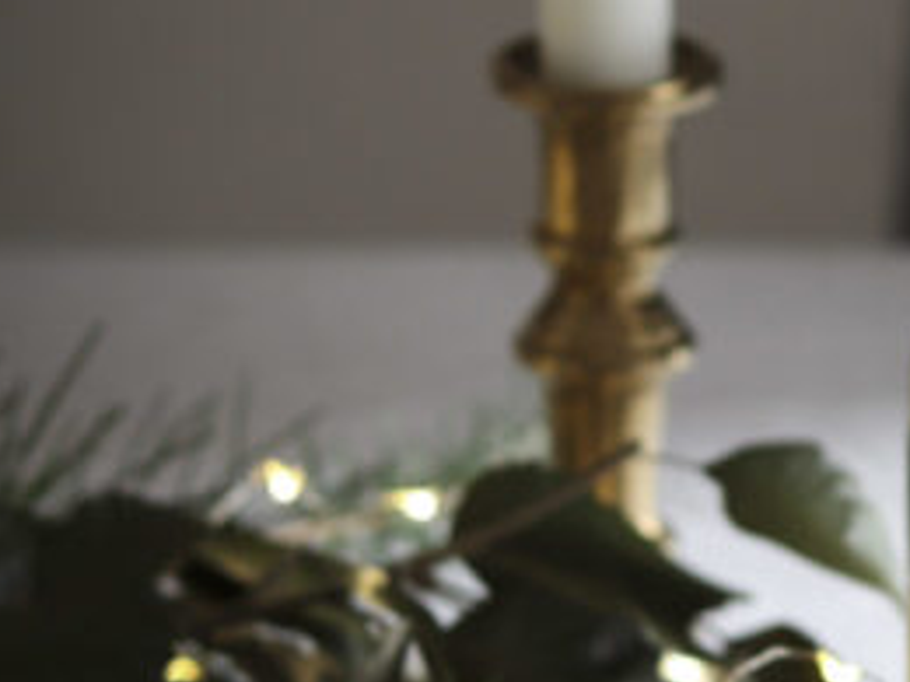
How far into the scene is the spot at pixel (453, 659), counting from the camera (m)? Number only.
0.960
How far does the camera sit from the brass candlestick seen at (607, 264) (m)? Number only.
0.985
What's the camera depth reading for the spot at pixel (435, 358) (m)? Number only.
1.310
How far does the spot at pixel (246, 634) lie from the point of view of this shot (m)? Number only.
1.002
Range to the spot at pixel (57, 645) (m)? Number only.
0.935
What is the Euclidean distance between the brass candlestick seen at (607, 264) and the spot at pixel (57, 645) (m)? Number only.
0.120
